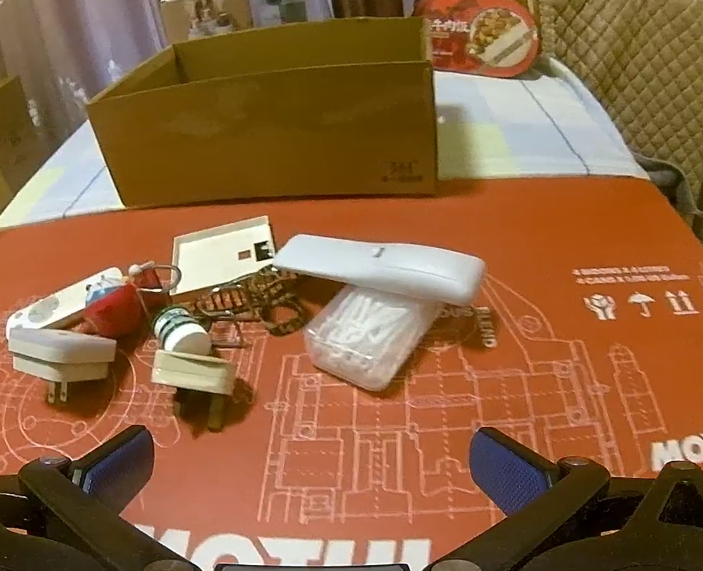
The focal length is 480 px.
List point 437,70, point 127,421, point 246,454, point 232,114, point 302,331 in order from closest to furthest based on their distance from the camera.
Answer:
point 246,454 → point 127,421 → point 302,331 → point 232,114 → point 437,70

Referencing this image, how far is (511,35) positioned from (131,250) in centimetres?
60.2

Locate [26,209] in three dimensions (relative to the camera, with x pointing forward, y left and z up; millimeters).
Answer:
(536, 421, 107)

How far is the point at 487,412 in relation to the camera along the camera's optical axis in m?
0.271

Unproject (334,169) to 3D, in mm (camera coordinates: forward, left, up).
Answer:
(439, 15, 106)

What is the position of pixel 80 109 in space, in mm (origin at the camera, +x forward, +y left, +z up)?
(1631, 1046, 714)

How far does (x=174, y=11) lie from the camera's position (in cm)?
62.2

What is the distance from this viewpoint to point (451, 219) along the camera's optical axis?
419mm

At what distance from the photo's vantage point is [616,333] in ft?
0.994

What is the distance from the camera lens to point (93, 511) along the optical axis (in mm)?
65

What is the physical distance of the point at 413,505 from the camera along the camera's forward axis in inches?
9.15

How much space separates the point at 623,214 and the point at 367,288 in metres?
0.271

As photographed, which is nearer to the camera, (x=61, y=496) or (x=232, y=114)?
(x=61, y=496)

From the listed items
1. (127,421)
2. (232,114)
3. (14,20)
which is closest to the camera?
(127,421)

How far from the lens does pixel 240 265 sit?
398 mm

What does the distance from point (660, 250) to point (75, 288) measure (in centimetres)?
50.6

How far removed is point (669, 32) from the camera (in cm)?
66.5

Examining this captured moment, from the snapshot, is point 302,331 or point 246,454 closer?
point 246,454

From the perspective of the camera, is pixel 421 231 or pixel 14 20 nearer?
pixel 421 231

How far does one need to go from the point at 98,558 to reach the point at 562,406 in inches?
10.53

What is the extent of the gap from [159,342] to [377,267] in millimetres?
168

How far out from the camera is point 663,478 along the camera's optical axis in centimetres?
7.3

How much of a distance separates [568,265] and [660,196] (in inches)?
7.06
